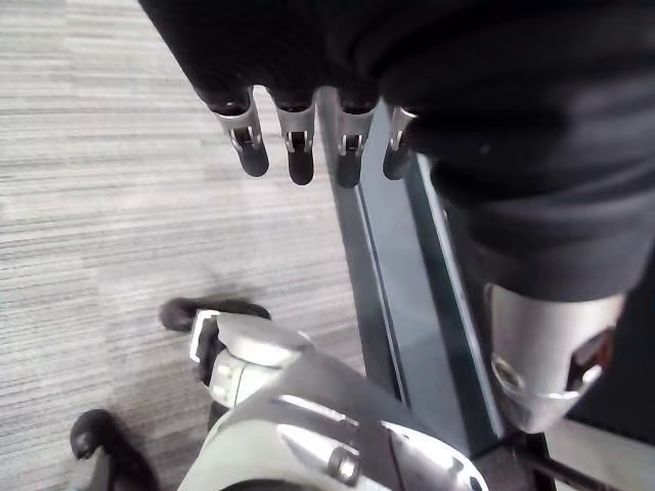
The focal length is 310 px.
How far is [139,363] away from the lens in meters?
0.535

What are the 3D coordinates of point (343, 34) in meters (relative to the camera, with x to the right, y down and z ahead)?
(0.001, -0.042, 0.060)

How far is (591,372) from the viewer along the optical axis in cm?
8.8

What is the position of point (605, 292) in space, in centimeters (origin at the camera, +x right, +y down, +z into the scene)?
(6.0, 0.9, 7.0)

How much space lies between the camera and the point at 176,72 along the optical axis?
62.8 centimetres

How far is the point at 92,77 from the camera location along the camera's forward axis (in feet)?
1.891

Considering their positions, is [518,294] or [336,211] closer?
[518,294]

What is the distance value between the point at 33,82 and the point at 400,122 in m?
0.748

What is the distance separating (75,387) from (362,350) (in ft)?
1.663

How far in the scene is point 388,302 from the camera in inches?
21.80

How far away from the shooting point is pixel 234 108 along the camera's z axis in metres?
0.110

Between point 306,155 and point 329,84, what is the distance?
8.0cm

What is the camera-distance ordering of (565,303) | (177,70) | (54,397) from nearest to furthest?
(565,303) → (54,397) → (177,70)

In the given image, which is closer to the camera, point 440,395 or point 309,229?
point 440,395

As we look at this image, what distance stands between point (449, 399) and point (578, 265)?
0.581m

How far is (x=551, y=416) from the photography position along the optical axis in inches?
4.01

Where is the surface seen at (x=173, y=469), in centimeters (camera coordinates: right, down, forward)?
(-27.8, 36.4, 52.6)

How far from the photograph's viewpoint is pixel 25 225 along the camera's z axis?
50.8 centimetres

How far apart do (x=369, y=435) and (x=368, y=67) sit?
18.5 centimetres

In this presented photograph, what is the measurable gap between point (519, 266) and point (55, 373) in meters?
0.674

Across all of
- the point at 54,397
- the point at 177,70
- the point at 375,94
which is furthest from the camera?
the point at 177,70

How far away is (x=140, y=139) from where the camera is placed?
0.589m
